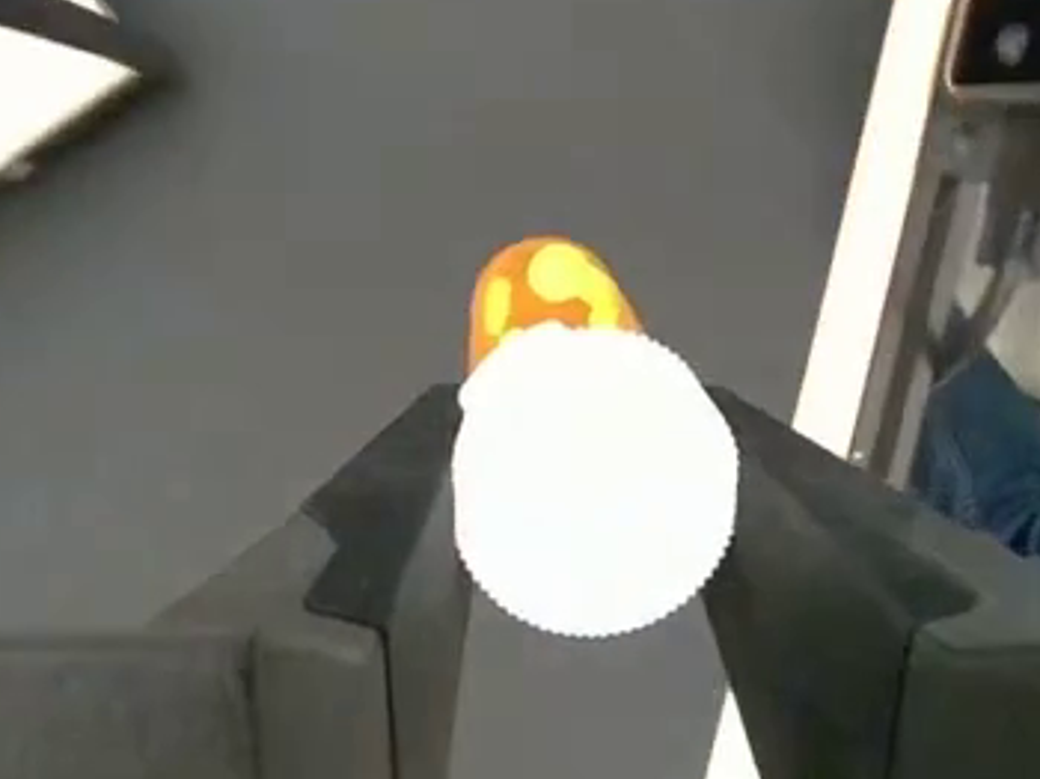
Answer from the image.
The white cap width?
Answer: 2.5 centimetres.
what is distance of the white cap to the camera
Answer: 8.4 centimetres.
